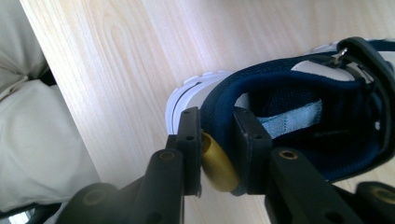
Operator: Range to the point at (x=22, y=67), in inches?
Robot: Approximately 13.6 inches
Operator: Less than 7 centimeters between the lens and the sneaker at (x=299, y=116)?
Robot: Nope
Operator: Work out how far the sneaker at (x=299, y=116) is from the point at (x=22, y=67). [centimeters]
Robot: Approximately 43.2 centimeters
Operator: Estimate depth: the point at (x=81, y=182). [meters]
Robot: Approximately 0.268 meters
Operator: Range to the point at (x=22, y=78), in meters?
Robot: Approximately 0.346 meters
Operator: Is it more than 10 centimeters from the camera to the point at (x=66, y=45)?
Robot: Yep
